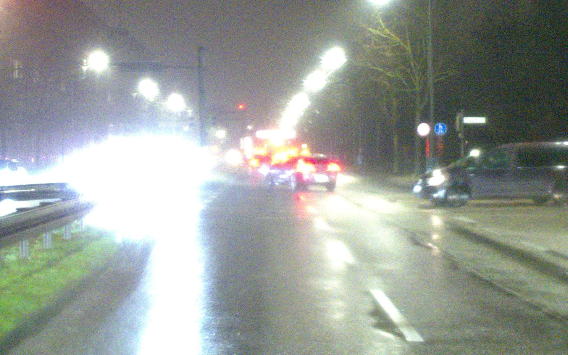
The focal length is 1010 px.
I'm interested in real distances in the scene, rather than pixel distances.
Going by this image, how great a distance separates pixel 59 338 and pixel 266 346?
71.1 inches

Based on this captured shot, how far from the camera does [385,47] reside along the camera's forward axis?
5770cm

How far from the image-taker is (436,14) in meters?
54.1

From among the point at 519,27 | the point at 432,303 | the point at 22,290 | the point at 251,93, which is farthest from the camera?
the point at 519,27

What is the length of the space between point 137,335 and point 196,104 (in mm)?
33541

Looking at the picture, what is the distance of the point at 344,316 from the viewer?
390 inches

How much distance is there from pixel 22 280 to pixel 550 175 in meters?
19.7

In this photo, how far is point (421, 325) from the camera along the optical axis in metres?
9.38

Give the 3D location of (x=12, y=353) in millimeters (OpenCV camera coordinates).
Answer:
(-2041, 1353, 7667)

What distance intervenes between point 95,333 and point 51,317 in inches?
22.2

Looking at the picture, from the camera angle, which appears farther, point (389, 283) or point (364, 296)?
point (389, 283)

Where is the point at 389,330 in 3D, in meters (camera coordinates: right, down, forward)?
(0.94, 1.37, 8.92)

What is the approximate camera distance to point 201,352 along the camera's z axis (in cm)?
809

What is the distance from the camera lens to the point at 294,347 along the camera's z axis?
827 cm

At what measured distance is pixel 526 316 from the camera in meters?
9.87

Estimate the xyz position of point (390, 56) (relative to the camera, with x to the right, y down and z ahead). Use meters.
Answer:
(6.04, -6.49, 56.30)

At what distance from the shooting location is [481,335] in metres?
8.93

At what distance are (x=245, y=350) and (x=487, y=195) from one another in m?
20.2

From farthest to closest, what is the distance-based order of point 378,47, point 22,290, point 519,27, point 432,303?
point 519,27, point 378,47, point 432,303, point 22,290

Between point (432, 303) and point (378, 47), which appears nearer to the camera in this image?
point (432, 303)

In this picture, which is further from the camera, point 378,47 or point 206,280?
point 378,47

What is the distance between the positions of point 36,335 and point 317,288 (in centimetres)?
406

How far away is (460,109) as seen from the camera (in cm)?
4604
